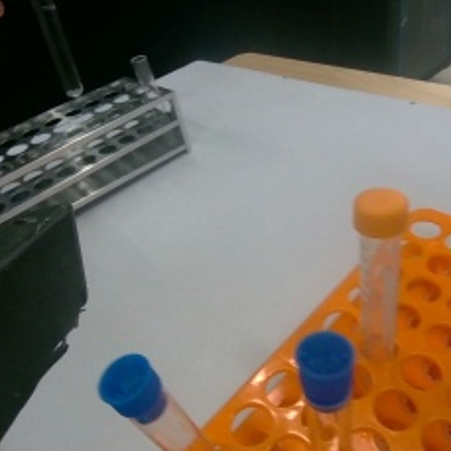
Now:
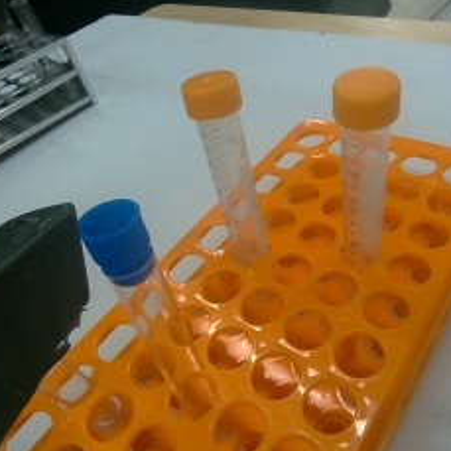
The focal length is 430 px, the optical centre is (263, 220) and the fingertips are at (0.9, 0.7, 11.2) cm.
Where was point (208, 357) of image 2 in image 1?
out of view
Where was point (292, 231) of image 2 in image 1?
[417, 330]
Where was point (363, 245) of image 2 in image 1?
out of view
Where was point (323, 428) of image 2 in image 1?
out of view
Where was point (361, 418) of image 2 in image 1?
out of view
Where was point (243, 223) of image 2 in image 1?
[372, 315]
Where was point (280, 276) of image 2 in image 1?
[411, 379]
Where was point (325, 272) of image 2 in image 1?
out of view
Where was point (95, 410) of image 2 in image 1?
out of view
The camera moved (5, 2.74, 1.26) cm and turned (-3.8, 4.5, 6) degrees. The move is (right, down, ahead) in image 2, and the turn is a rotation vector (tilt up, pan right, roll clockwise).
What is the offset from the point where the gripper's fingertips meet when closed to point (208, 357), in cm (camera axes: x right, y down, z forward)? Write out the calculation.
In image 1: out of view, so can't triangulate
Depth by eye ≈ 16.7 cm
Right of the camera = (x − centre x) × depth ÷ focal length = (208 − 263) × 16.7 ÷ 430 = -2.1 cm
Down from the camera = (y − centre y) × depth ÷ focal length = (357 − 220) × 16.7 ÷ 430 = 5.3 cm
From the fingertips = (right, down, depth) − fingertips = (-2.1, 5.3, 16.7) − (0.9, 0.7, 11.2) = (-3.0, 4.6, 5.5) cm
Between the fingers? no
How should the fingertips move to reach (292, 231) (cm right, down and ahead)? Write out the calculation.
In image 1: (417, 330)
Lens distortion: small
Without the rotation = (417, 330) rotated by (3.8, -4.5, -6) degrees = (387, 284)
Parallax in x = 387 − 292 = 95 px
Pixels from centre = 387 − 263 = 124 px
Depth = (focal length × move right − pixels from centre × move ahead) ÷ parallax = (430 × 5 − 124 × 1.26) ÷ 95 = (2150 − 156.24) ÷ 95 = 1993.76 ÷ 95 = 21.0 cm
Right of the camera = (x − centre x) × depth ÷ focal length = (292 − 263) × 21.0 ÷ 430 = 1.4 cm
Down from the camera = (y − centre y) × depth ÷ focal length = (231 − 220) × 21.0 ÷ 430 = 0.5 cm
From the fingertips = (right, down, depth) − fingertips = (1.4, 0.5, 21.0) − (0.9, 0.7, 11.2) = (0.5, -0.2, 9.8) cm
Between the fingers? no
